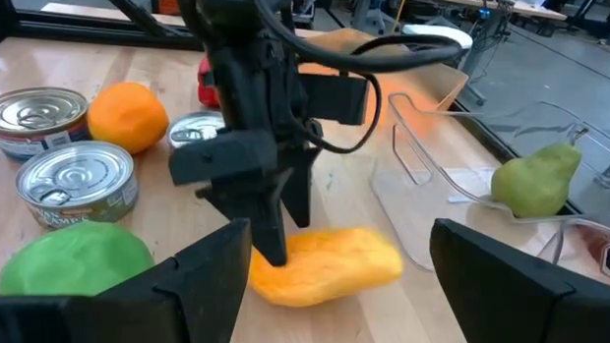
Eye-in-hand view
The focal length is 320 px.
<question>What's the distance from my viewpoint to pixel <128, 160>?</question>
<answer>About 297 mm.</answer>
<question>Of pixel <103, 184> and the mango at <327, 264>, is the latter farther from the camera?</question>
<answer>no</answer>
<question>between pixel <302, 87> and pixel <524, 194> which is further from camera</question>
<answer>Pixel <524, 194>, it's more distant.</answer>
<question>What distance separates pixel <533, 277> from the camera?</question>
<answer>About 63 mm from the camera.</answer>
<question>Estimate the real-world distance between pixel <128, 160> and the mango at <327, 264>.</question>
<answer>Around 209 mm, point to point.</answer>
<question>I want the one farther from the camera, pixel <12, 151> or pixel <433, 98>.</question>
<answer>Pixel <433, 98>, by depth.</answer>
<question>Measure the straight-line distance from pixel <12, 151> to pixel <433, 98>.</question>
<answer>About 600 mm.</answer>
